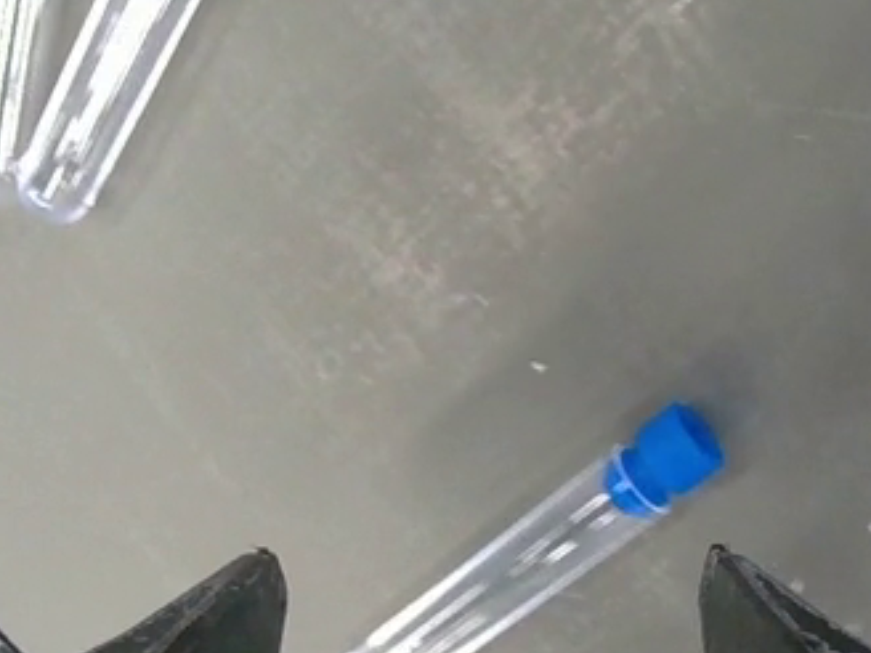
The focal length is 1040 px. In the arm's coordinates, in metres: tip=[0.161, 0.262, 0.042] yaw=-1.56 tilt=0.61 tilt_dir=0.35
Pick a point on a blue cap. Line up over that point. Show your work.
Blue cap: at (673, 455)
Spot straight below the gripper: (537, 493)
Offset right in the picture ~ 0.023 m
Offset up in the picture ~ 0.012 m
Picture right, in the arm's axes = (cos(yaw), sin(yaw)) = (cos(-1.56), sin(-1.56)) = (0.011, -1.000)
Picture up, in the arm's axes = (-sin(yaw), cos(yaw)) = (1.000, 0.011)
Move = offset right * picture right + offset up * picture up = 0.023 * (0.011, -1.000) + 0.012 * (1.000, 0.011) = (0.012, -0.023) m
Goal = tip + move = (0.161, 0.262) + (0.012, -0.023) = (0.173, 0.239) m
Length of the move = sqrt(0.012**2 + (-0.023)**2) = 0.026 m
Lined up before the move (within 0.02 m)? 0.026 >= 0.02, so no
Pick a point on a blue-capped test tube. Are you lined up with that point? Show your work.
Blue-capped test tube: at (614, 500)
Spot straight below the gripper: (537, 493)
Offset right in the picture ~ 0.014 m
Offset up in the picture ~ 0.003 m
Picture right, in the arm's axes = (cos(yaw), sin(yaw)) = (cos(-1.56), sin(-1.56)) = (0.011, -1.000)
Picture up, in the arm's axes = (-sin(yaw), cos(yaw)) = (1.000, 0.011)
Move = offset right * picture right + offset up * picture up = 0.014 * (0.011, -1.000) + 0.003 * (1.000, 0.011) = (0.003, -0.014) m
Goal = tip + move = (0.161, 0.262) + (0.003, -0.014) = (0.164, 0.248) m
Length of the move = sqrt(0.003**2 + (-0.014)**2) = 0.014 m
Lined up (within 0.02 m)? 0.014 < 0.02, so yes
